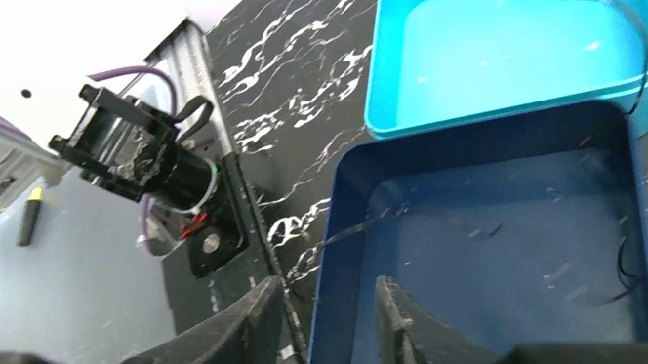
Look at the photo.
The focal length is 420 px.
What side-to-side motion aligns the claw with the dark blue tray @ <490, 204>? 109 millimeters to the right
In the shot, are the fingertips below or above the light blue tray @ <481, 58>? below
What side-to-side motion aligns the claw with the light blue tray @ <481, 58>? 120 millimeters to the right
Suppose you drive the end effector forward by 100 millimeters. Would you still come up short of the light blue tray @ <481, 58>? yes
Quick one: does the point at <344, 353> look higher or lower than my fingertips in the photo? lower
